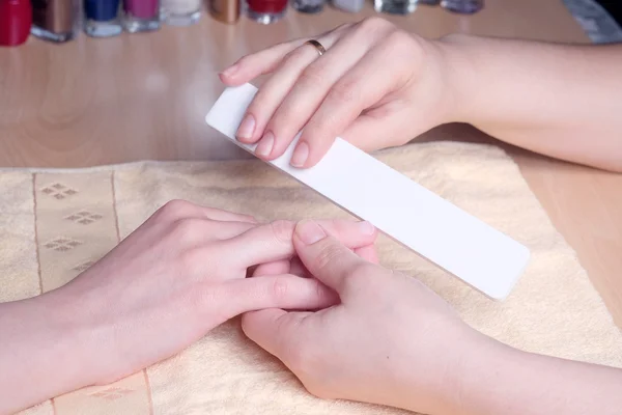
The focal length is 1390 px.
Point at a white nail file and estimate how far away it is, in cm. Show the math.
Location: (395, 205)
Opposite edges: (215, 106), (519, 274)
Size in the image = sqrt((519 - 215)**2 + (274 - 106)**2) = 347 px
True size ~ 17.0 cm
Depth = focal length * true size / size in the image = 1390 * 17.0 / 347 = 68.1 cm
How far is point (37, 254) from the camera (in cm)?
70.7
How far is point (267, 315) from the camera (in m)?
0.650
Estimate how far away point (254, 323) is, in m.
0.653
